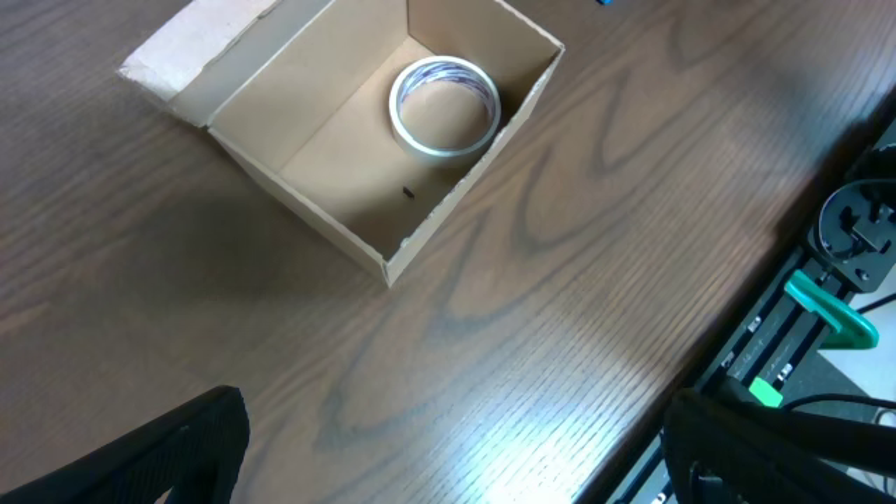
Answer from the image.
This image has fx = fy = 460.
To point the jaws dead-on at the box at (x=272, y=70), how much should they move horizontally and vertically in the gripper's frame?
4.5 in to the left and 2.0 in up, roughly.
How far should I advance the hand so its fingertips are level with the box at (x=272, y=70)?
Close to 9.4 in.
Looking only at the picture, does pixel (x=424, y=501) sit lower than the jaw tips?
Yes.
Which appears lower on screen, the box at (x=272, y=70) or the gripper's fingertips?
The gripper's fingertips are lower in the image.
